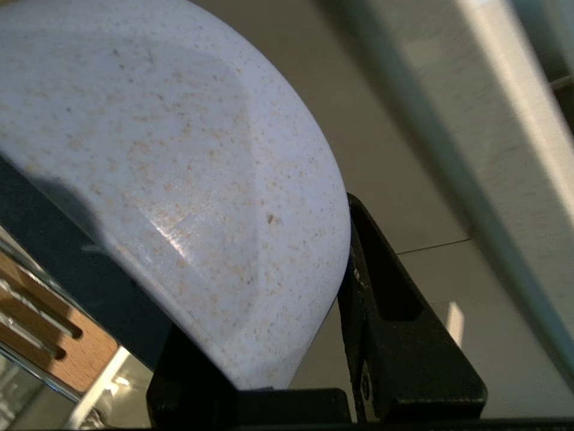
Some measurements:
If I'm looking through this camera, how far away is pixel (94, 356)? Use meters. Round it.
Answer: 0.31 meters.
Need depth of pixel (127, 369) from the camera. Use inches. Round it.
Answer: 13 inches.
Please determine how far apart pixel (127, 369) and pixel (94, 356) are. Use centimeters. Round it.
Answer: 4 centimeters.
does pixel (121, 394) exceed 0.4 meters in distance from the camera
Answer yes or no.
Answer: No.
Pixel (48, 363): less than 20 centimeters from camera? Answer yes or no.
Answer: No.
